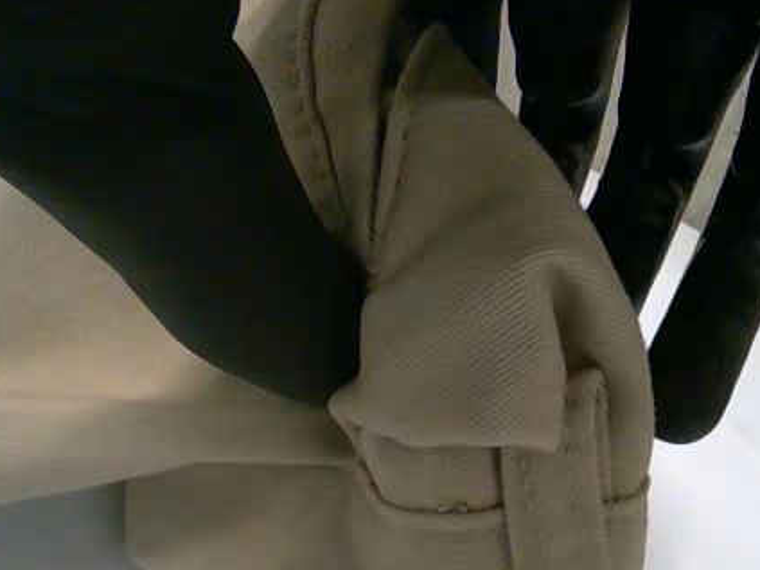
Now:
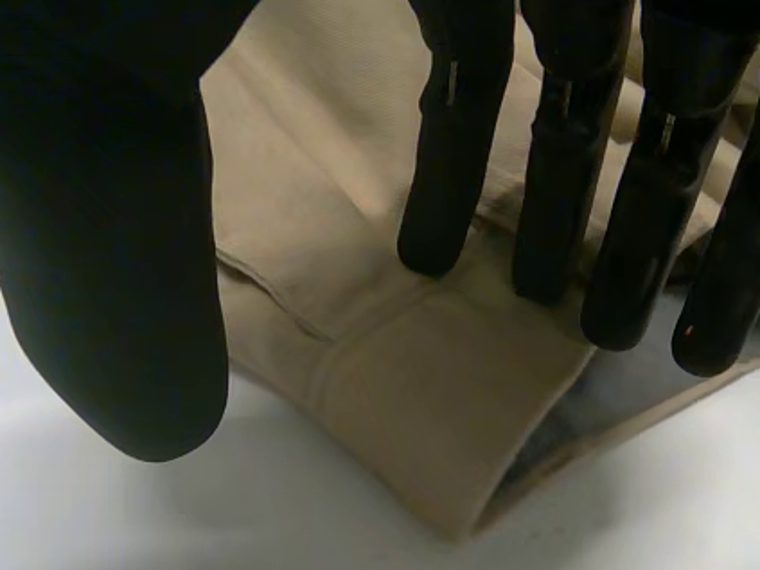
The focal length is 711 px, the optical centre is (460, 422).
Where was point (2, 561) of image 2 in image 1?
out of view
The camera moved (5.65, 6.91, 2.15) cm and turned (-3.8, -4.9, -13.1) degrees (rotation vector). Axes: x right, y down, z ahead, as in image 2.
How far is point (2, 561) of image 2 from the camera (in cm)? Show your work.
In image 1: out of view, so can't triangulate
Estimated depth ≈ 10.5 cm
